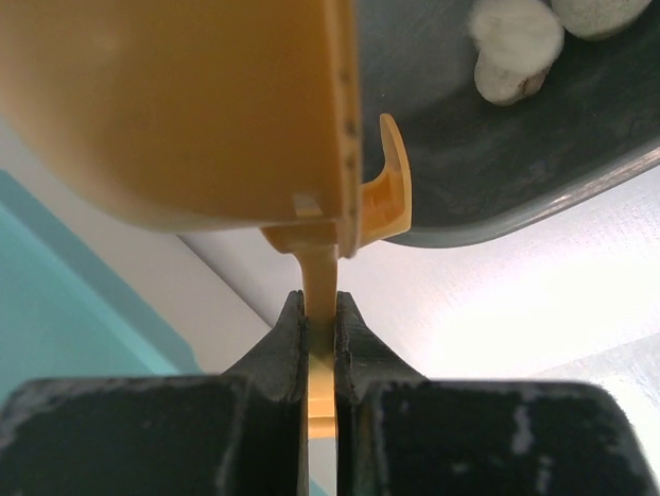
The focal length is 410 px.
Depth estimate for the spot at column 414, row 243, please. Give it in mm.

approximately 154 millimeters

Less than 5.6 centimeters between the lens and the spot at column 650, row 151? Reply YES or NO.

NO

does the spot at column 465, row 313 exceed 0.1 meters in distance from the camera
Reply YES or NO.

YES

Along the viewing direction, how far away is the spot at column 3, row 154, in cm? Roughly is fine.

approximately 20 centimeters

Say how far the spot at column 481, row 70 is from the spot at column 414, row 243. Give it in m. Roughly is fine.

approximately 0.07 meters

